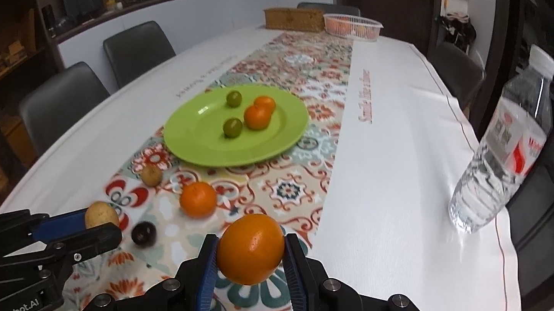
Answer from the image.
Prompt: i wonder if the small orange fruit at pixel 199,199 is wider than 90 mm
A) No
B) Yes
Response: A)

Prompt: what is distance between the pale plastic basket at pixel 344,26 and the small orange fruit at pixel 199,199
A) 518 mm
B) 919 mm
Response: B)

